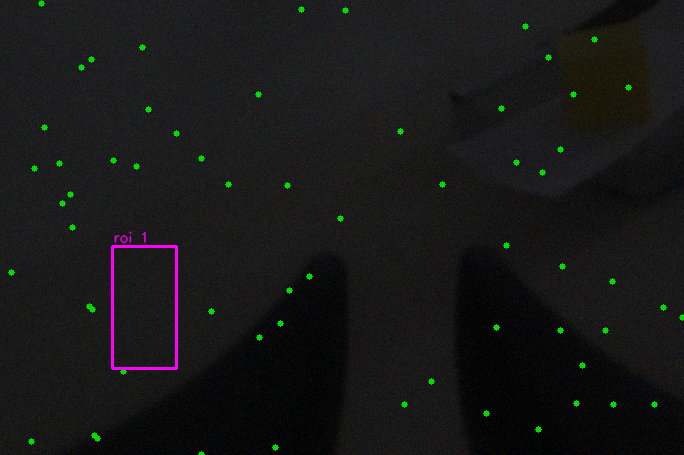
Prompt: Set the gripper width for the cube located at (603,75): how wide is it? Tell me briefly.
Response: To grasp the cube located at (603,75), the gripper must open about 0.06 m.

